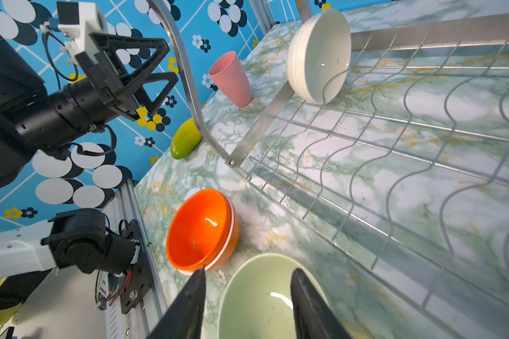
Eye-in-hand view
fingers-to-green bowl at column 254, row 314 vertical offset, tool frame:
down by 151 millimetres
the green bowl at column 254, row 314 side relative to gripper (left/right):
right
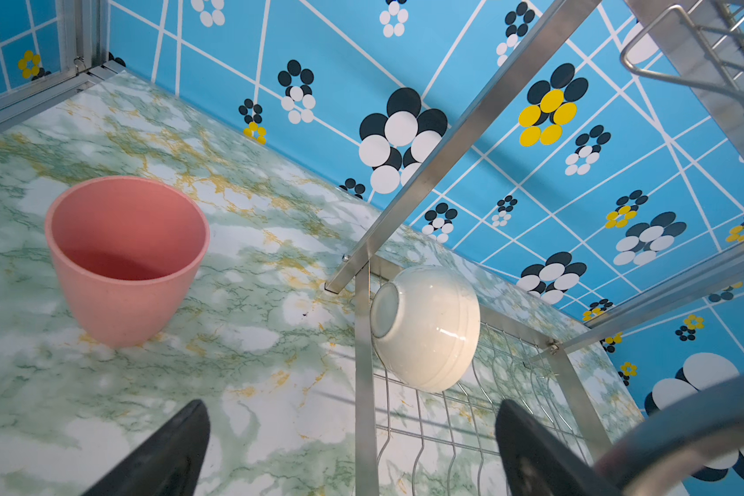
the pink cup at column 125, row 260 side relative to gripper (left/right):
left
